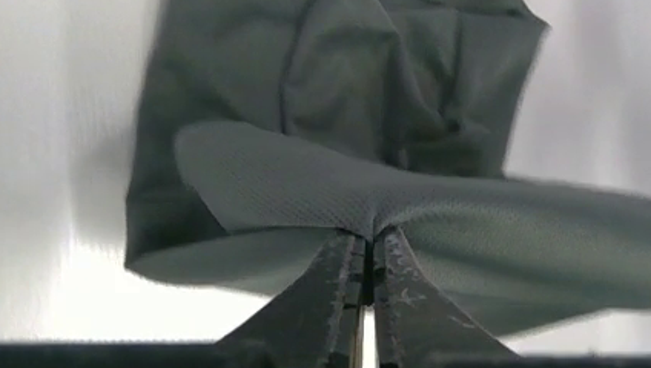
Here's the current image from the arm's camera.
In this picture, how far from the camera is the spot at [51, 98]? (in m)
0.295 m
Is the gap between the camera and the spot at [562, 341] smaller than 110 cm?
yes
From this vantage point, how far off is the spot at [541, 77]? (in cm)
42.3 cm
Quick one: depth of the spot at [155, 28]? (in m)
0.313 m
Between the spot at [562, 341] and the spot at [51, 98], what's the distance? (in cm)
34.7 cm
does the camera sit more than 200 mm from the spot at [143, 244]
yes
